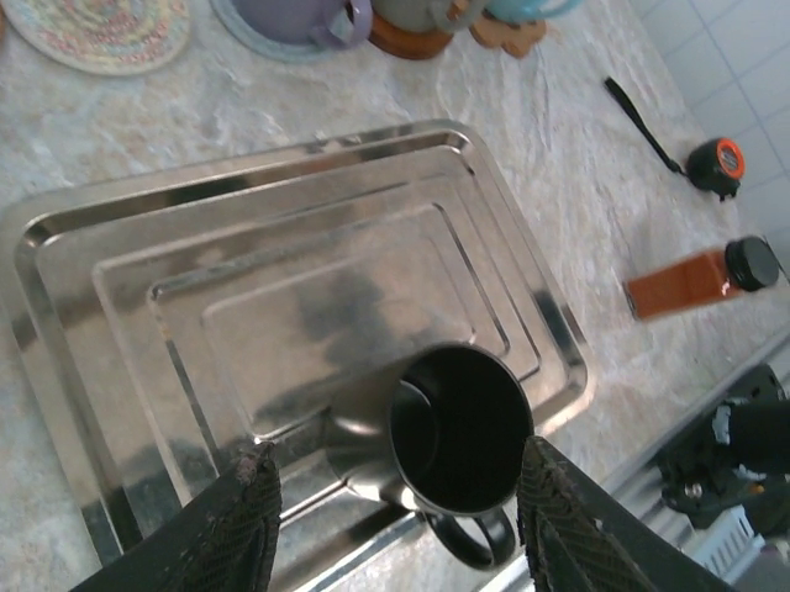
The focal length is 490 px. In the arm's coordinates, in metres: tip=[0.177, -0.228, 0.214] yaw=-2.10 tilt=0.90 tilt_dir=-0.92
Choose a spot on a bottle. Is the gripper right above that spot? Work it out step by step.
Bottle: at (691, 281)
Going straight down, the gripper lands at: (241, 466)
Offset right in the picture: about 0.329 m
Offset up in the picture: about 0.138 m
Picture right, in the arm's axes = (cos(yaw), sin(yaw)) = (cos(-2.10), sin(-2.10)) = (-0.505, -0.863)
Picture up, in the arm's axes = (-sin(yaw), cos(yaw)) = (0.863, -0.505)
Move = offset right * picture right + offset up * picture up = 0.329 * (-0.505, -0.863) + 0.138 * (0.863, -0.505) = (-0.047, -0.354) m
Goal = tip + move = (0.177, -0.228) + (-0.047, -0.354) = (0.130, -0.582) m
Distance to move = sqrt((-0.047)^2 + (-0.354)^2) = 0.357 m
Lined up (within 0.02 m)? 0.357 >= 0.02, so no
